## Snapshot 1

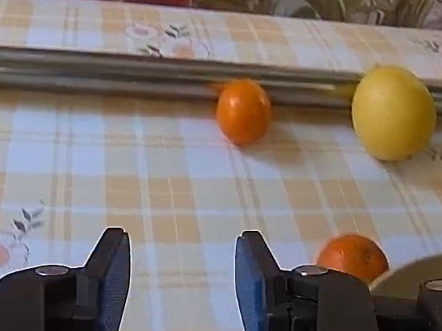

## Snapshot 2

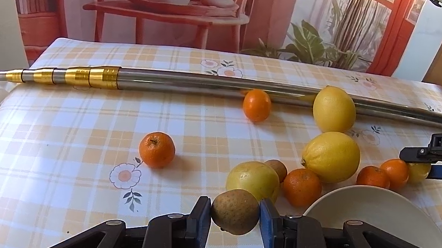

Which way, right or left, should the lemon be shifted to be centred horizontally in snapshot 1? Left.
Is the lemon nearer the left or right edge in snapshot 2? Right.
